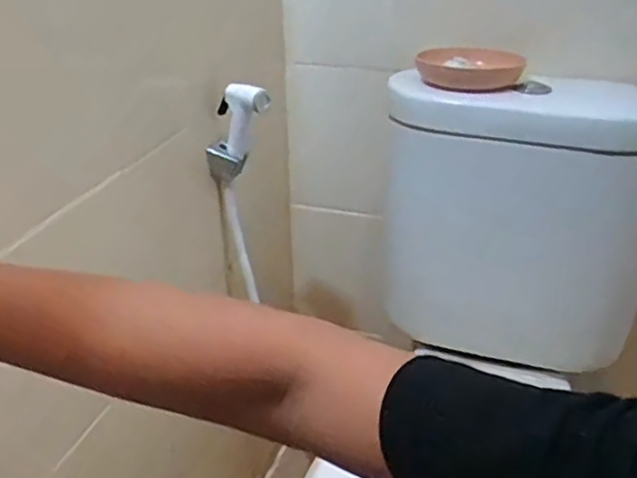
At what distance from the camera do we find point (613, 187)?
87.0cm

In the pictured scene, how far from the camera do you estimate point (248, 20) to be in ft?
3.101

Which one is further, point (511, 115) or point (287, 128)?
point (287, 128)

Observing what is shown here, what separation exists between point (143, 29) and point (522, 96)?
0.500 metres

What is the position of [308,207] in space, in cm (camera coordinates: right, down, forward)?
(-1.9, -5.7, 122.4)

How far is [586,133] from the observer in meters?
0.793

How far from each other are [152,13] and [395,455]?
735 mm

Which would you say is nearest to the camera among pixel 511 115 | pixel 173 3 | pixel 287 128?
pixel 511 115

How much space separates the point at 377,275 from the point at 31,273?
89.4cm

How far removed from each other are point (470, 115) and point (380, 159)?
201 mm

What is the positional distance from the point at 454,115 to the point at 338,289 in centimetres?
54.6

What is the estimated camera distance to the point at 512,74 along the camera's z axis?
0.860 m

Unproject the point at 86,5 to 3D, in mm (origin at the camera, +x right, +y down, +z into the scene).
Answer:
(-295, -296, 857)

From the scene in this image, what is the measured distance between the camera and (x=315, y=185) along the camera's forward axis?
117.0 centimetres

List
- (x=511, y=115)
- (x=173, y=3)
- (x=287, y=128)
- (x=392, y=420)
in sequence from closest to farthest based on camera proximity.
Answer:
1. (x=392, y=420)
2. (x=511, y=115)
3. (x=173, y=3)
4. (x=287, y=128)

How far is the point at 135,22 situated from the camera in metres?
0.886

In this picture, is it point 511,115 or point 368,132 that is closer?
point 511,115

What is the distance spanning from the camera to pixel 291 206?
1.246m

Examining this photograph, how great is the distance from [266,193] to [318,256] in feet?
0.515

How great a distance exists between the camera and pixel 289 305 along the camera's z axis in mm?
1398

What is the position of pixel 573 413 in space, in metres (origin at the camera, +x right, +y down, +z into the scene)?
(0.118, 0.081, 0.311)

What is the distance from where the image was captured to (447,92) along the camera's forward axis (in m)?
0.853

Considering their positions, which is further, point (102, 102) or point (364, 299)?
point (364, 299)
